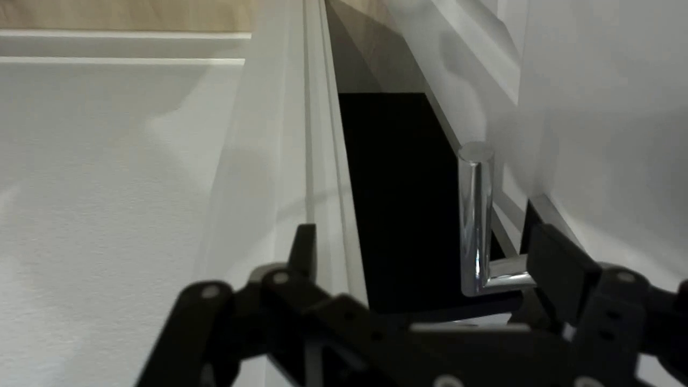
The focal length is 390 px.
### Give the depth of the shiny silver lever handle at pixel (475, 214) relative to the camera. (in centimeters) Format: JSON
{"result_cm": 21.6}

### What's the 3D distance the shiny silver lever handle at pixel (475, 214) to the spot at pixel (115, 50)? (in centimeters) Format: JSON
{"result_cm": 109.9}

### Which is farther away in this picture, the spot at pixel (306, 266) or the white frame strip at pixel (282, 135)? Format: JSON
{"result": "white frame strip at pixel (282, 135)"}

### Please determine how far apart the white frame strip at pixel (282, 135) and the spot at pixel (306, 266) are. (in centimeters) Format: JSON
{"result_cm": 36.5}

